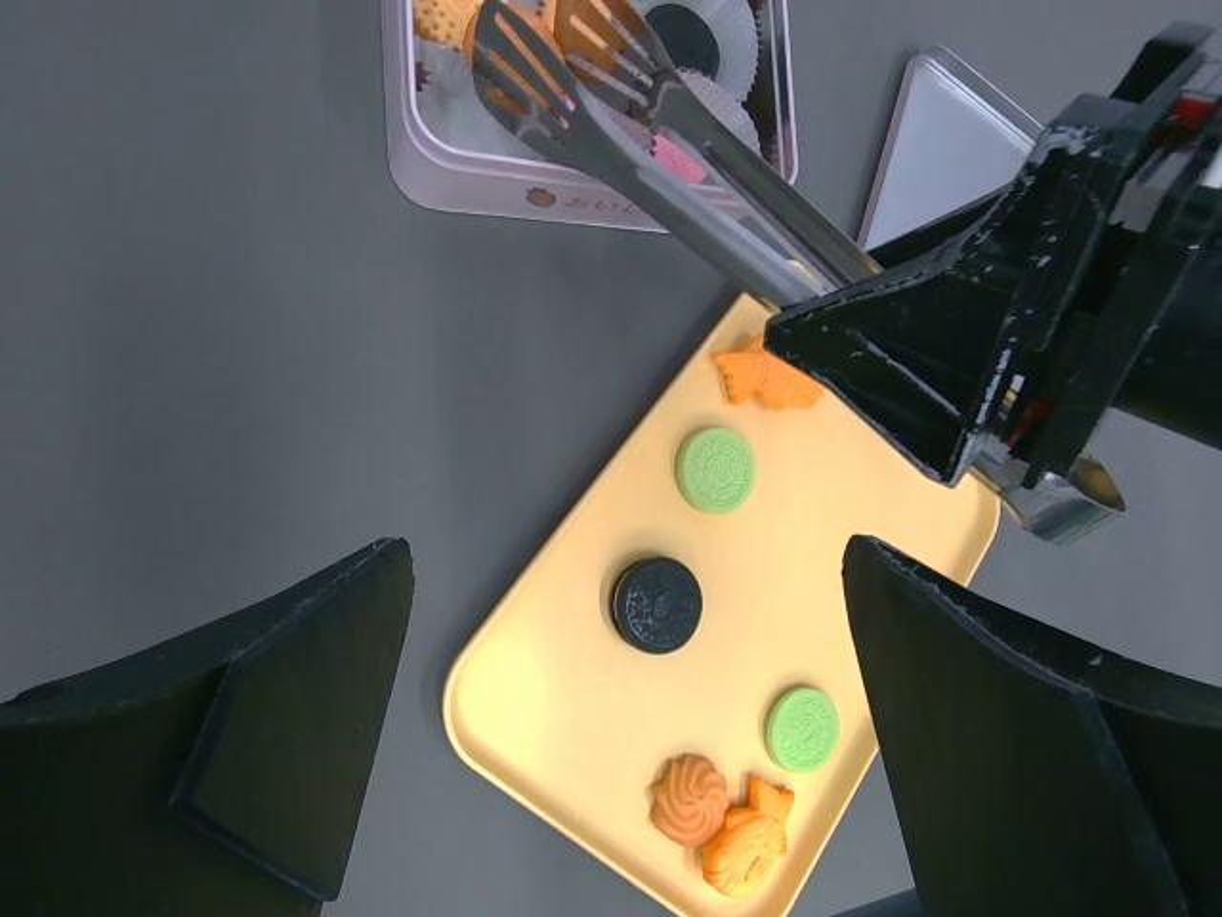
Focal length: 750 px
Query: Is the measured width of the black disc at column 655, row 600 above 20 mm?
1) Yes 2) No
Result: 1)
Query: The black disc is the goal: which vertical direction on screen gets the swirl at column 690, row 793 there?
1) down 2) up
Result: 2)
